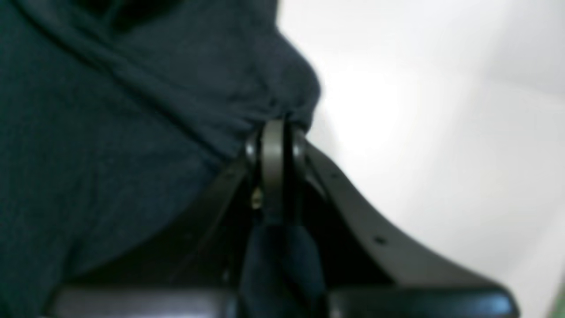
Q: Tell me how much more distant the spot at 465,134 is than the spot at 37,219.
A: approx. 3 cm
Q: Let me know the depth of the spot at 94,138.
A: approx. 12 cm
Q: Depth of the spot at 67,184 from the viewer?
A: approx. 12 cm
Q: Can you tell how far the spot at 449,156 is from the camera?
A: approx. 15 cm
Q: How much distance lies between the spot at 203,140 and the spot at 465,134, point to point?
A: approx. 16 cm
Q: Guess how far the spot at 203,140 is from the lens.
A: approx. 13 cm
